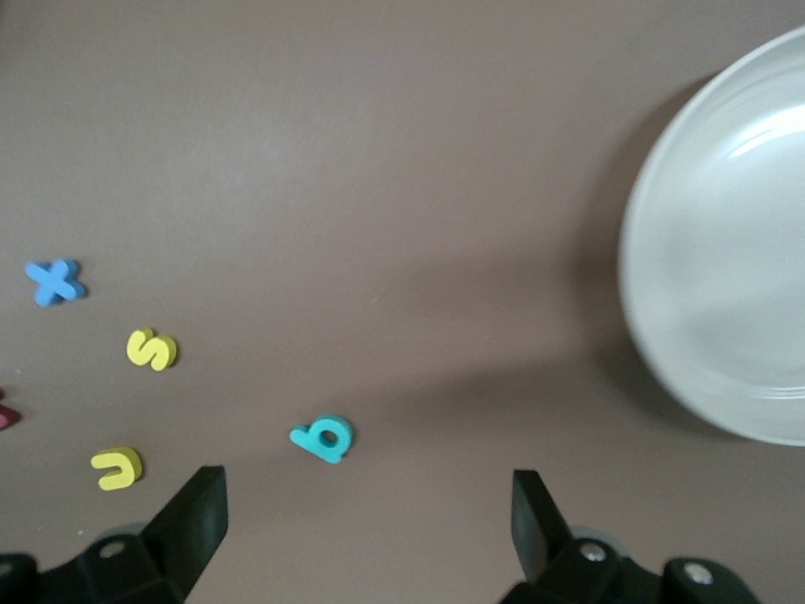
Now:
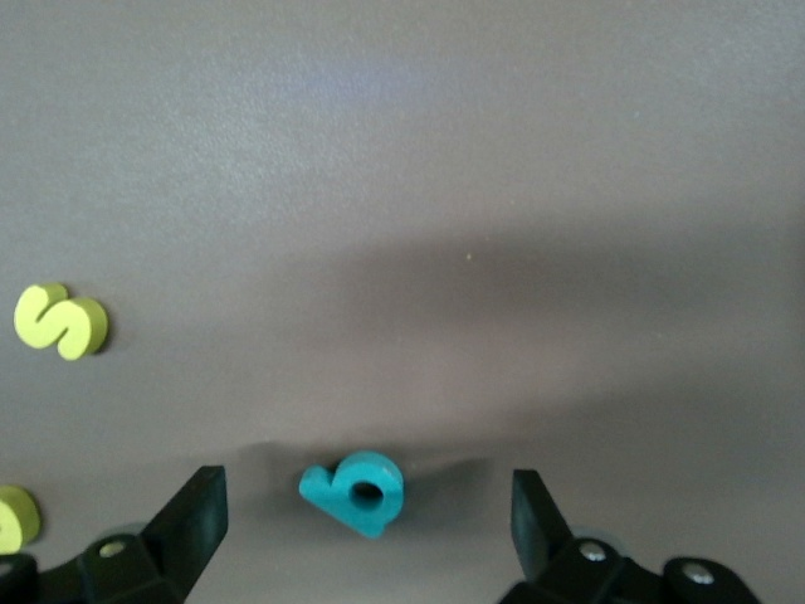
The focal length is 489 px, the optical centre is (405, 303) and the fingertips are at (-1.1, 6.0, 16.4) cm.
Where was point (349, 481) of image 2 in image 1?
[318, 430]
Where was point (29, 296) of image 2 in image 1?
[135, 336]
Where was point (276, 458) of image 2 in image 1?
[275, 420]
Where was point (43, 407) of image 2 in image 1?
[142, 399]
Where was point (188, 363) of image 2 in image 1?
[223, 369]
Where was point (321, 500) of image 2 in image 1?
[302, 442]
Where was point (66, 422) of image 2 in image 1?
[155, 407]
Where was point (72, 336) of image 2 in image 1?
[158, 358]
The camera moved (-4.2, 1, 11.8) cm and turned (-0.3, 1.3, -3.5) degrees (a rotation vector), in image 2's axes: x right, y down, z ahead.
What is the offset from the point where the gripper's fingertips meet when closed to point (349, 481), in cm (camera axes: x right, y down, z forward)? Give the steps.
Match in image 1: (318, 430)
Lens distortion: small
Without the rotation = (318, 430) rotated by (0.3, -1.3, 3.5) degrees = (299, 422)
Shift in y = 422 - 481 = -59 px
Pixels from centre = 422 - 303 = 119 px
Depth = (focal length × move down - pixels from centre × move ahead) / shift = (489 × 1 - 119 × 11.8) / (-59) = (489 - 1404.2) / (-59) = -915.2 / (-59) = 15.5 cm
Right of the camera = (x - centre x) × depth / focal length = (349 - 405) × 15.5 / 489 = -1.8 cm
Down from the camera = (y - centre y) × depth / focal length = (481 - 303) × 15.5 / 489 = 5.6 cm
Offset = (right, down, depth) - fingertips = (-1.8, 5.6, 15.5) - (-1.1, 6.0, 16.4) = (-0.7, -0.4, -0.9) cm
Between the fingers? yes
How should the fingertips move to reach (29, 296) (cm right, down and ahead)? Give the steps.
Match in image 1: (135, 336)
Lens distortion: small
Without the rotation = (135, 336) rotated by (0.3, -1.3, 3.5) degrees = (119, 317)
Shift in x = 119 - 29 = 90 px
Pixels from centre = 119 - 405 = -286 px
Depth = (focal length × move right - pixels from centre × move ahead) / shift = (489 × (-4.2) - (-286) × 11.8) / 90 = (-2053.8 - (-3374.8)) / 90 = 1321 / 90 = 14.7 cm
Right of the camera ≈ -11.5 cm
Down from the camera ≈ -0.2 cm
Offset = (right, down, depth) - fingertips = (-11.5, -0.2, 14.7) - (-1.1, 6.0, 16.4) = (-10.4, -6.2, -1.7) cm
Between the fingers? no
